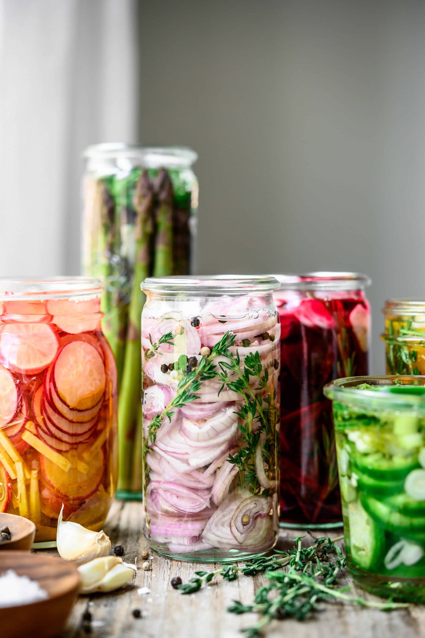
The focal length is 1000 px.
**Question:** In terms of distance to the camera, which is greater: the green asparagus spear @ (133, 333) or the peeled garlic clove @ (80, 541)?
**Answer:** green asparagus spear

